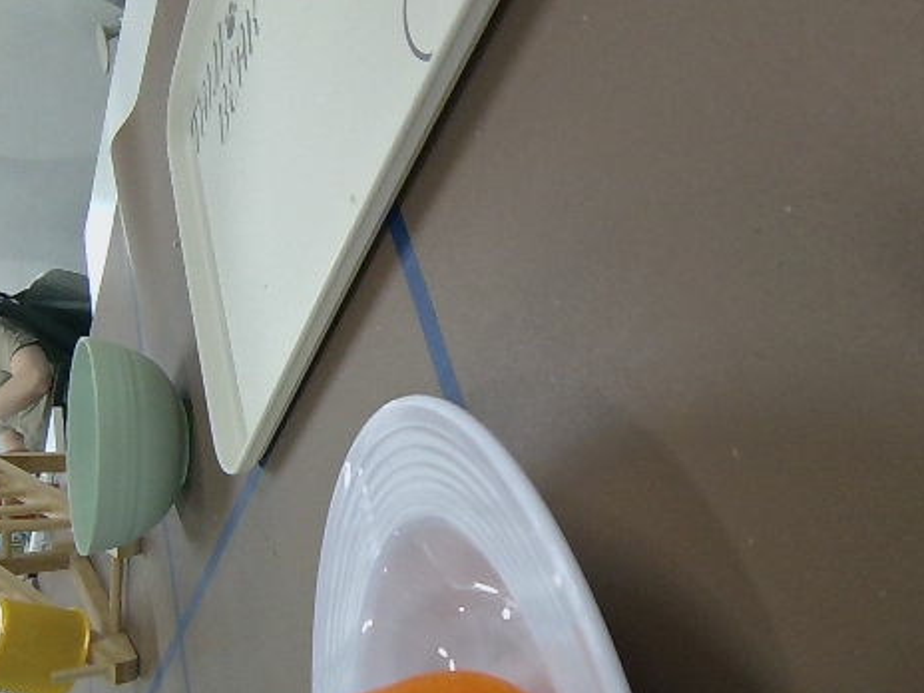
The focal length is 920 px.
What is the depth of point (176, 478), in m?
0.555
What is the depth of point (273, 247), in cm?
42.2
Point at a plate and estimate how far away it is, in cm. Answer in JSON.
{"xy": [447, 570], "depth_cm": 23.8}
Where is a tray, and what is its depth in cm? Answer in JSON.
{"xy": [337, 20], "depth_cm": 35.8}
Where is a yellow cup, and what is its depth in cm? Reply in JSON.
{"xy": [14, 644], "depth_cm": 67.8}
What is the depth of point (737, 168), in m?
0.186
